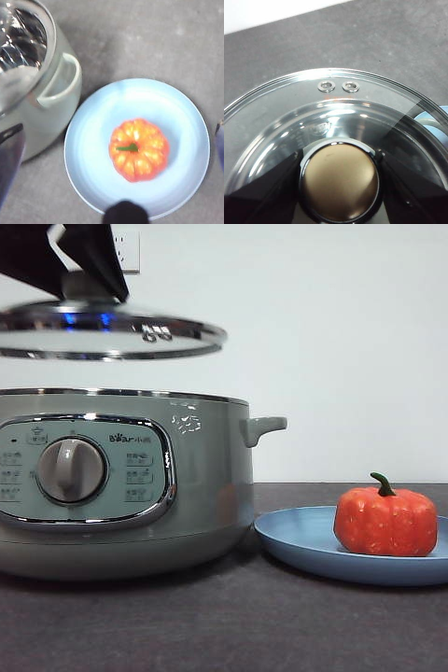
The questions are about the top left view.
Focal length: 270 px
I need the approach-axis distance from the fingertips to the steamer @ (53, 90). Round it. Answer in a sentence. Moving straight along its axis, the tool tip reaches the level of the steamer @ (53, 90) after 19 centimeters.
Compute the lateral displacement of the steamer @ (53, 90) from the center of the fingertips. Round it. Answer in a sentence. The lateral move that lines the hand up with the steamer @ (53, 90) is 8 centimeters left.
